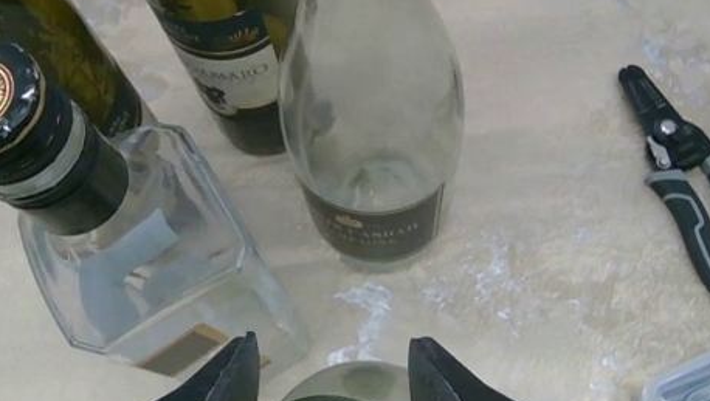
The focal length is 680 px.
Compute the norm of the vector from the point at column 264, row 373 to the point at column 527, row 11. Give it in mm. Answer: About 299 mm.
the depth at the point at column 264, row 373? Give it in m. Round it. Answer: The point at column 264, row 373 sits about 0.37 m away.
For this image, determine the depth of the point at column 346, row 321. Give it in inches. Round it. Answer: Around 16 in.
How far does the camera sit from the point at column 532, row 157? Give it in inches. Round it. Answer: Roughly 17 in.
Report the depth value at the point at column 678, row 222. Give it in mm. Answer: 400 mm or so.
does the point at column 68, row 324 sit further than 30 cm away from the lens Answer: no
